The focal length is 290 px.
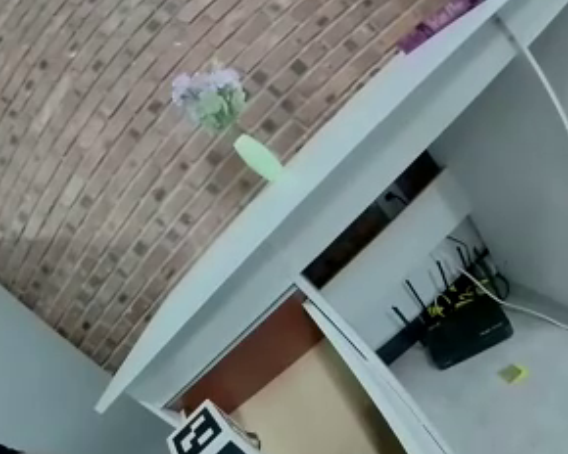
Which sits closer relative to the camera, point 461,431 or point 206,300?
point 206,300

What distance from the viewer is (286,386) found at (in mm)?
497

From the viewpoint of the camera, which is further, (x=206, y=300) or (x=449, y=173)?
(x=449, y=173)

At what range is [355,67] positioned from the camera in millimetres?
1068

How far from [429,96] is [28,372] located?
3.807 ft

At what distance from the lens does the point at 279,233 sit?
1.288ft

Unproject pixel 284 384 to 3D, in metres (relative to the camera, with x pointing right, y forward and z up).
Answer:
(0.014, 0.502, -0.286)

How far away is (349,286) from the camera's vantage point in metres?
0.952

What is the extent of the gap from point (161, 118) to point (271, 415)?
0.949 metres

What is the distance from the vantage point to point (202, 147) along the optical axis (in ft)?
3.256

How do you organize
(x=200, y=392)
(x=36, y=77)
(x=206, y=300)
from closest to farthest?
(x=206, y=300) → (x=200, y=392) → (x=36, y=77)

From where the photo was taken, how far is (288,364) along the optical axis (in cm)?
51.0

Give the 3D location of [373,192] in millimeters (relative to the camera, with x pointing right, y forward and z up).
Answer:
(122, 435, 49)

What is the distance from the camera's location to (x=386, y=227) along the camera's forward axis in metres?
0.948

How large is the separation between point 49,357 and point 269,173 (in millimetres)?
935

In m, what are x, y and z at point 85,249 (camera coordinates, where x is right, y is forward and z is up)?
(-0.718, 0.936, -0.045)

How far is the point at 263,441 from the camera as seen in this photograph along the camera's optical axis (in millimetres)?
447

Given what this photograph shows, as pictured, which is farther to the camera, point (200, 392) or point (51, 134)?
point (51, 134)

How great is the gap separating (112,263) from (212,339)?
764 millimetres

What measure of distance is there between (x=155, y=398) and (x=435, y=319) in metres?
1.015

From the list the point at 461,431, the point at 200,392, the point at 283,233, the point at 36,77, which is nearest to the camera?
the point at 283,233

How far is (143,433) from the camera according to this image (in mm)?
784

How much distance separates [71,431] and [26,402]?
166 mm
